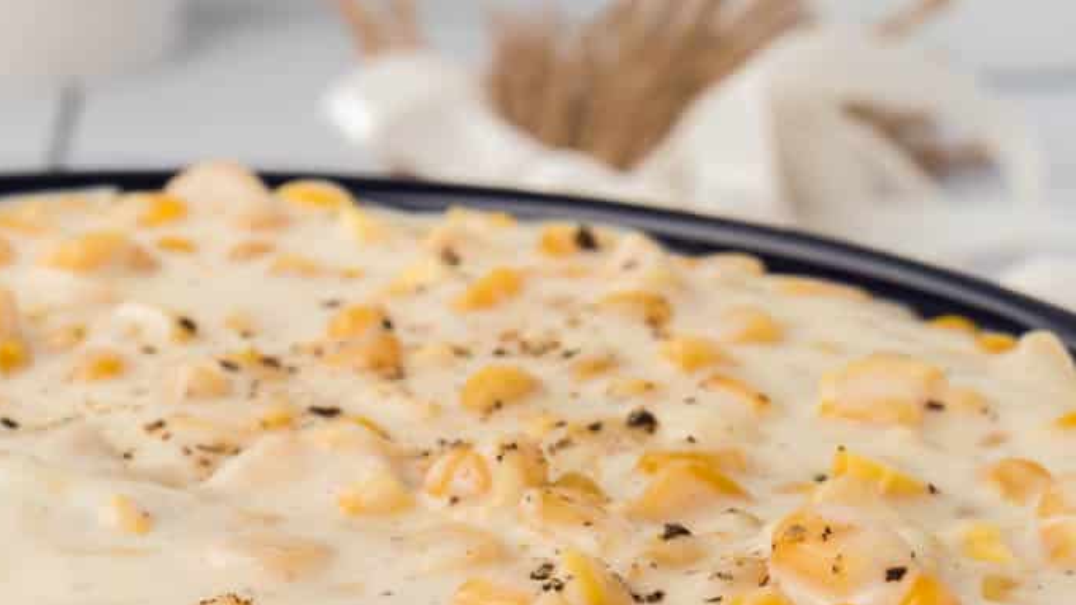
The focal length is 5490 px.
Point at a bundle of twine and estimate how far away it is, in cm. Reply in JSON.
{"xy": [649, 38], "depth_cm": 91.3}
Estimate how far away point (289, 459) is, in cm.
67.0
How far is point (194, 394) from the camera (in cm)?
69.1
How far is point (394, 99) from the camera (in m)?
0.875
